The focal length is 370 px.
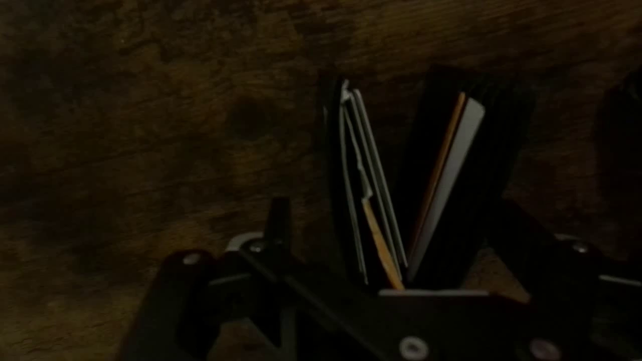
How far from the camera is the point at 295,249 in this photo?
24.7 centimetres

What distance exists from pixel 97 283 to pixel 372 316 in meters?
0.269

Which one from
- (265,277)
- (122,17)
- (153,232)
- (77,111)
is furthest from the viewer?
(153,232)

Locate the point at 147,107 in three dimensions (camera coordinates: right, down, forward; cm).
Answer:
(-10.8, -4.6, 22.5)

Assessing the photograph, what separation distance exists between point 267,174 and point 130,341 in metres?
0.159

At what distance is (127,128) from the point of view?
23.1cm

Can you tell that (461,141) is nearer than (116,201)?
Yes

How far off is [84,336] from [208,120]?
0.211 m

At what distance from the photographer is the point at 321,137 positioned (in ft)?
0.724

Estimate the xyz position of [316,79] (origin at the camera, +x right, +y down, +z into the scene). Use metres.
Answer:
(-0.004, -0.058, 0.210)

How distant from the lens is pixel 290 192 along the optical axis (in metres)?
0.234

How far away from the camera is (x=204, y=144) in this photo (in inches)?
9.04

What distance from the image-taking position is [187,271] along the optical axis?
0.101 meters

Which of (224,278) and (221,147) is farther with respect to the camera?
(221,147)

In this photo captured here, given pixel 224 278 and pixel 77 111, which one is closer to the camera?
pixel 224 278

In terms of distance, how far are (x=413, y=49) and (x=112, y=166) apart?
20.1cm

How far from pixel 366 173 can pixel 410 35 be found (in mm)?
96

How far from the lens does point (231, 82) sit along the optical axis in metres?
0.215

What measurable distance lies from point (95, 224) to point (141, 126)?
83mm

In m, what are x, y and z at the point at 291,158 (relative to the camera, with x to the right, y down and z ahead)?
(-0.020, -0.015, 0.227)

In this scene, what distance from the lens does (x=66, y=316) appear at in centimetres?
28.6

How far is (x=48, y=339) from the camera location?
29.6 centimetres

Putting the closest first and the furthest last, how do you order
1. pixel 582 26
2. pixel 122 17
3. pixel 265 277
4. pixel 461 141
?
pixel 265 277 < pixel 461 141 < pixel 582 26 < pixel 122 17
